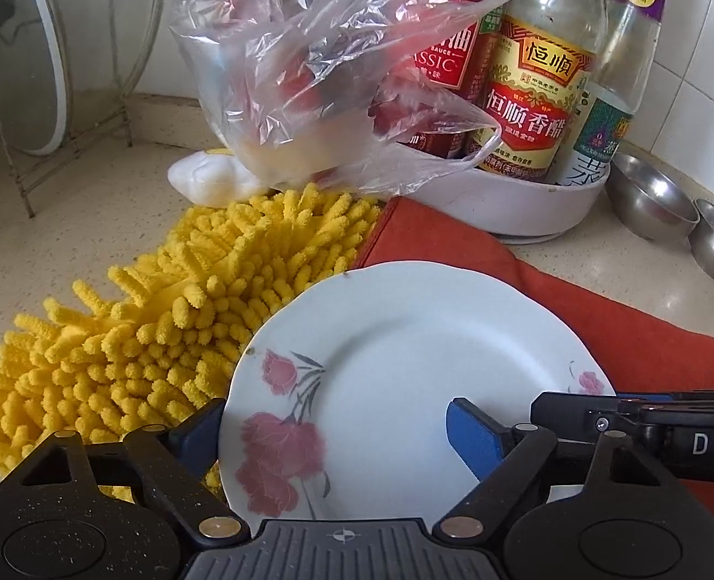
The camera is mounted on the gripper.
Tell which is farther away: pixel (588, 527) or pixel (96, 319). pixel (96, 319)
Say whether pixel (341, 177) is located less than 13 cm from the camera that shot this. No
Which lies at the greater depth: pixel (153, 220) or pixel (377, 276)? pixel (153, 220)
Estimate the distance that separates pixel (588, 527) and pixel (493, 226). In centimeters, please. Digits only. 22.9
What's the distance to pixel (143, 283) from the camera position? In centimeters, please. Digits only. 16.3
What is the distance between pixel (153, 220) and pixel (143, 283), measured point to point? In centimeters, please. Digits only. 10.6
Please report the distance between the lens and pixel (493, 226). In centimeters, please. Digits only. 25.9
